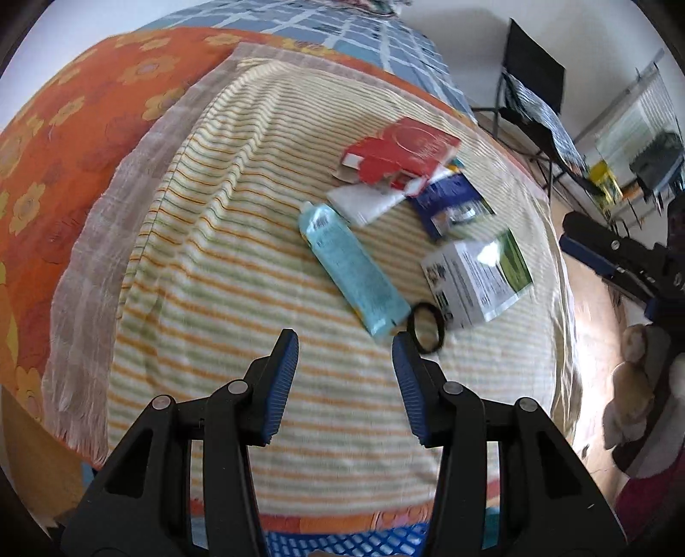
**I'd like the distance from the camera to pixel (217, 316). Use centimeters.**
Its depth is about 14.2 cm.

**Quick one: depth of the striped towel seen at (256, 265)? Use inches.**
It's 6.4 in away.

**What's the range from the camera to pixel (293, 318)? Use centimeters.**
About 16.0 cm from the camera.

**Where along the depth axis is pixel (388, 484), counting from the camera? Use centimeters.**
Approximately 13.9 cm.

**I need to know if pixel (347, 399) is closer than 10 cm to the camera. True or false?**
false

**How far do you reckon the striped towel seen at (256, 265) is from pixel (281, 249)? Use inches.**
Roughly 0.8 in.

